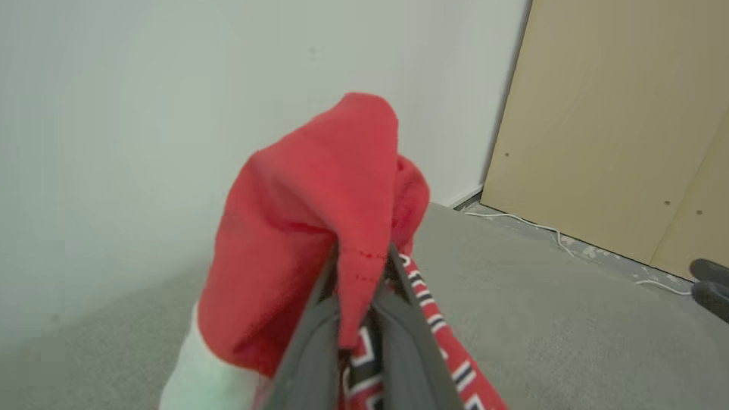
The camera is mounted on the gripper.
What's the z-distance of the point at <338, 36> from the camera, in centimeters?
60.5 cm
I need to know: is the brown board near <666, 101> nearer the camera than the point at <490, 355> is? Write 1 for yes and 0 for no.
0
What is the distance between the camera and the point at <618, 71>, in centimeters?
98.7 cm
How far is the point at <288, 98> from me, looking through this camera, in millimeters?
568 mm
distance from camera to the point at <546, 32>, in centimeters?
107.5 cm
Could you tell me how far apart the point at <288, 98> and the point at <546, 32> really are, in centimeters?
88.2 cm
